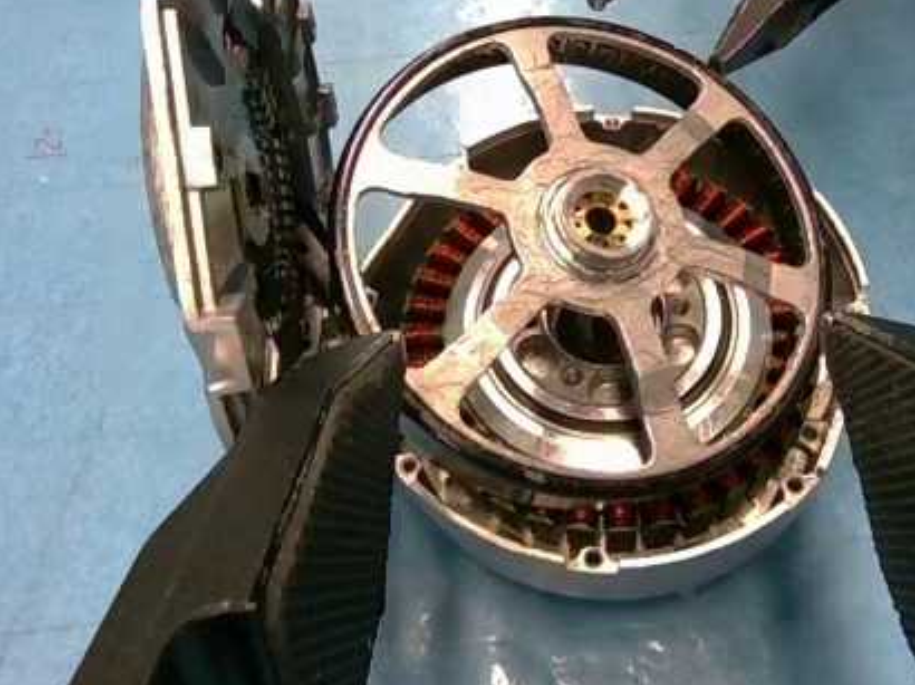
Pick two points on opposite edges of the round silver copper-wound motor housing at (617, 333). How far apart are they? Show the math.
True span ≈ 10.0 cm
Endpoints: (519, 21), (696, 583)
Span in the image = √((696 - 519)² + (583 - 21)²) = 589 px
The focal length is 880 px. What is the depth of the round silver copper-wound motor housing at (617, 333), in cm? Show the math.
Distance = focal length × true span / span in the image = 880 × 10.0 / 589 = 14.9 cm
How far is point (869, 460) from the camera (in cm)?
9.8
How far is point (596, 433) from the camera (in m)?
0.14
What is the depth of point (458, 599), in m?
0.16
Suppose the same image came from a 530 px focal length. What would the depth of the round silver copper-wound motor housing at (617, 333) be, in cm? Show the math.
Distance = focal length × true span / span in the image = 530 × 10.0 / 589 = 9.0 cm
